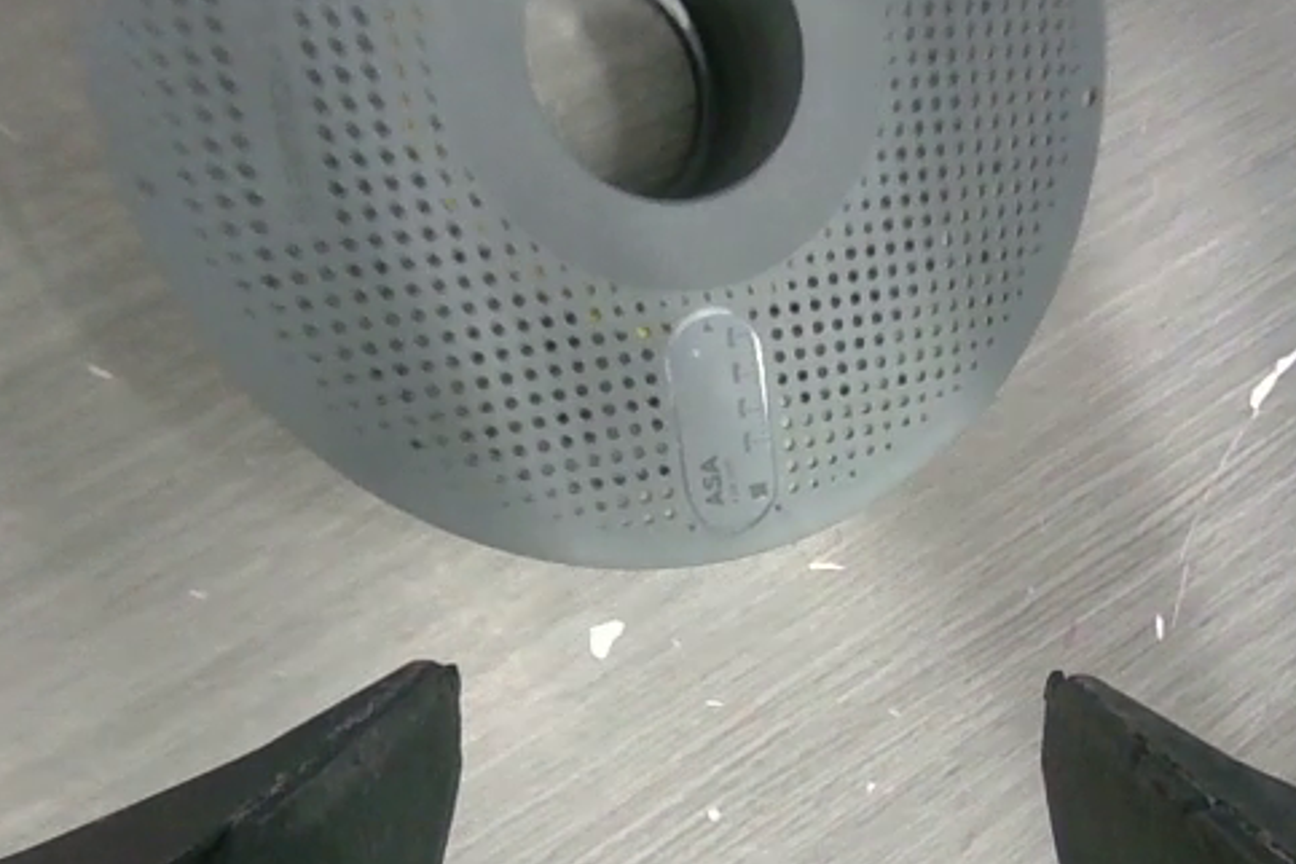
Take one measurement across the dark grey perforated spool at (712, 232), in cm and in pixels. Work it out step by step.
True size ~ 18.5 cm
Edges: (143, 232), (1074, 232)
Apparent size = 1074 - 143 = 931 px
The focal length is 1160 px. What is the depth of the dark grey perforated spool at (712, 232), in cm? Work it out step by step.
Depth = focal length * true size / apparent size = 1160 * 18.5 / 931 = 23.1 cm
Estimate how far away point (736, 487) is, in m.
0.239
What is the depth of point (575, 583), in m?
0.300
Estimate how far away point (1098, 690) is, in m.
0.131
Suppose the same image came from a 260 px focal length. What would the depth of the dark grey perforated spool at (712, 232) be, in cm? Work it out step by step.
Depth = focal length * true size / apparent size = 260 * 18.5 / 931 = 5.2 cm
